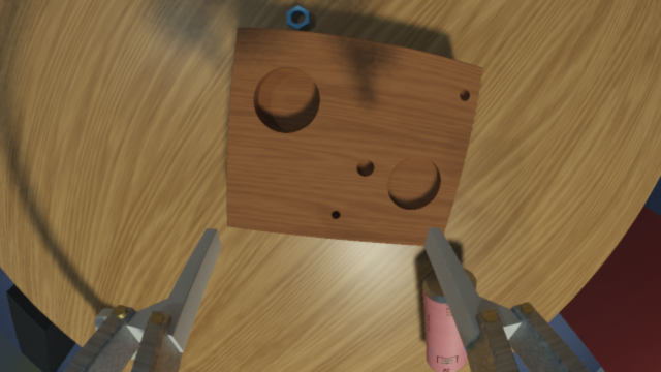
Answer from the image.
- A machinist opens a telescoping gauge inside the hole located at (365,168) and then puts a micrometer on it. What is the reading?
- 1.2 cm
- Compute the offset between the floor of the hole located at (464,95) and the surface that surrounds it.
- 0.6 cm
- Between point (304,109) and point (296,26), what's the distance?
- 6.4 cm
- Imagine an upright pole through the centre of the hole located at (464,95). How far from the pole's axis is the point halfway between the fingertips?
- 11.2 cm
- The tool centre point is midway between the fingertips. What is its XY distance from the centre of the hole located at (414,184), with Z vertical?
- 6.4 cm
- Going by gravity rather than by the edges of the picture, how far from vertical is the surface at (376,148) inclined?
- 90 deg
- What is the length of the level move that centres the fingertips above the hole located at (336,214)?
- 2.8 cm
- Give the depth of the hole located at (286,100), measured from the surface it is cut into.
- 1.5 cm
